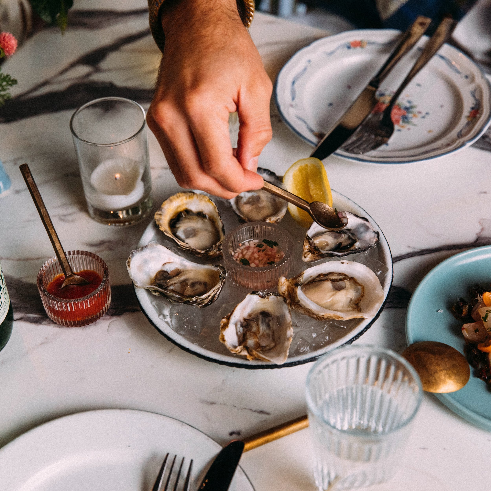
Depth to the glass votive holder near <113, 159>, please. That's 738mm.
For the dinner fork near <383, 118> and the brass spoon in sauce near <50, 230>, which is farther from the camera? The dinner fork, it's more distant.
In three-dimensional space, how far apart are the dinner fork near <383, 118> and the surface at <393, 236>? 164mm
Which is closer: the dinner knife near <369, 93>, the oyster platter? The oyster platter is closer.
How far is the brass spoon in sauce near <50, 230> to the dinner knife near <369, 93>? About 395mm, straight-line.
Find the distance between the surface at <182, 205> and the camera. The surface at <182, 205> sits about 738mm away.
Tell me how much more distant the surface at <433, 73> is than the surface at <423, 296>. Depth difference is 235mm.
